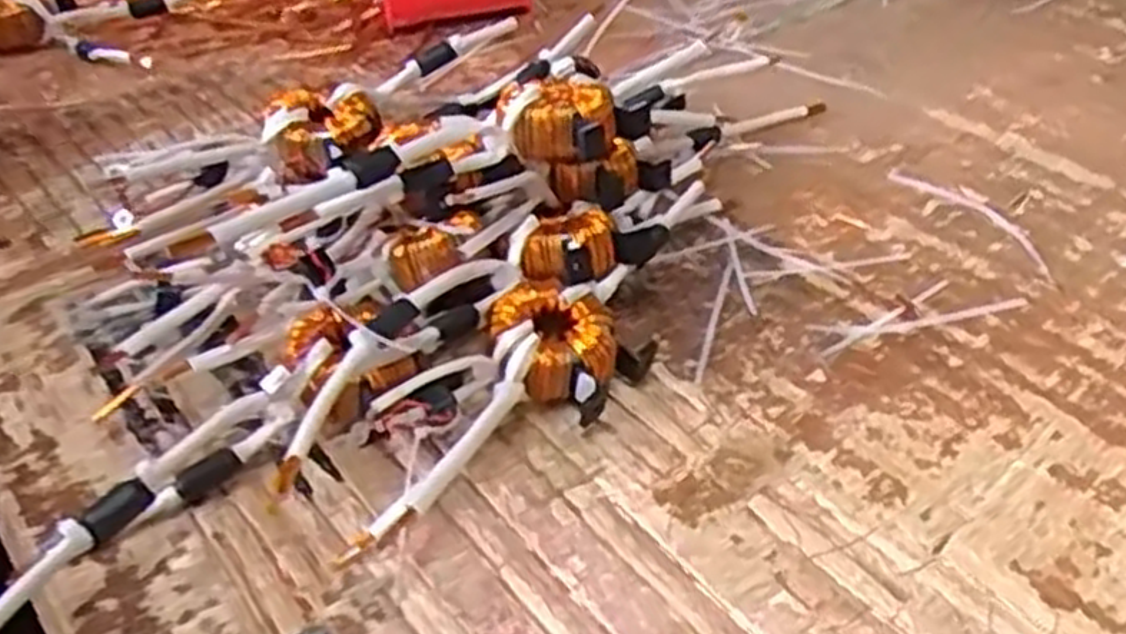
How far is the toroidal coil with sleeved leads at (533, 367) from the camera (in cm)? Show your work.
Edge pixels: (347, 551), (643, 377)
Actual size ≈ 17.8 cm
Size in pixels = √((643 - 347)² + (551 - 377)²) = 343 px
Focal length ≈ 1010 px
Distance from the camera = focal length × actual size / size in pixels = 1010 × 17.8 / 343 = 52.4 cm
